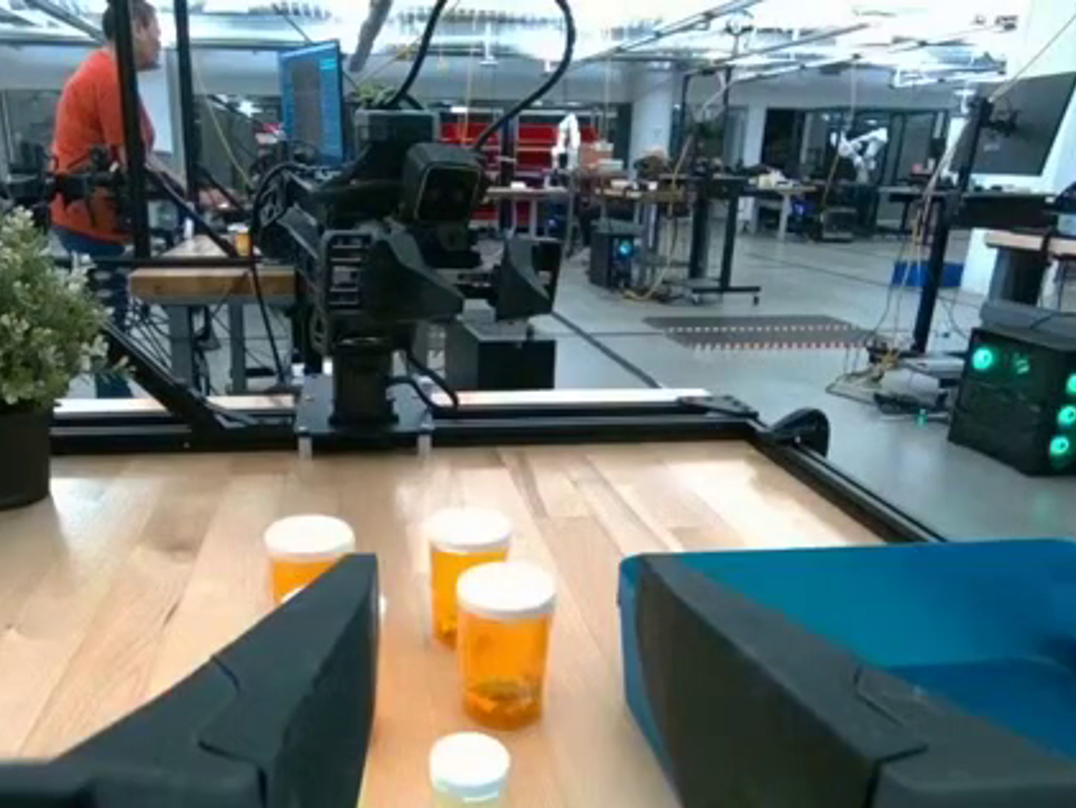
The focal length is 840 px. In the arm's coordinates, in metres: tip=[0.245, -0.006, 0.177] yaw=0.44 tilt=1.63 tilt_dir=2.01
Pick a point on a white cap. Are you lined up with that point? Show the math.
White cap: pixel (507, 589)
Where the gripper would land if it went straight down: below the picture
Offset right in the picture ≈ 0.021 m
Offset up in the picture ≈ 0.247 m
Picture right, in the arm's axes = (cos(yaw), sin(yaw)) = (cos(0.44), sin(0.44)) = (0.905, 0.426)
Picture up, in the arm's axes = (-sin(yaw), cos(yaw)) = (-0.426, 0.905)
Move = offset right * picture right + offset up * picture up = 0.021 * (0.905, 0.426) + 0.247 * (-0.426, 0.905) = (-0.086, 0.232) m
Target = tip + move = (0.245, -0.006) + (-0.086, 0.232) = (0.159, 0.226) m
Distance to move = sqrt((-0.086)^2 + 0.232^2) = 0.247 m
Lined up (within 0.02 m)? 0.247 >= 0.02, so no
